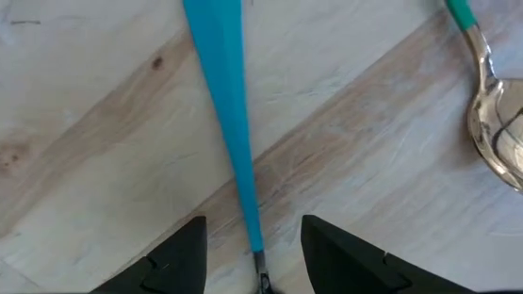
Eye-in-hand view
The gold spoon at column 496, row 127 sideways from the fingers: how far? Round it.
0.10 m right.

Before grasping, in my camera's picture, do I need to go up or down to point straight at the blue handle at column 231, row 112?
Up.

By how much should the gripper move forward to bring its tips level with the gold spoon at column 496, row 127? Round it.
0.02 m.

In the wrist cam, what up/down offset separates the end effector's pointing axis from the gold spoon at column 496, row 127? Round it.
0.03 m up.

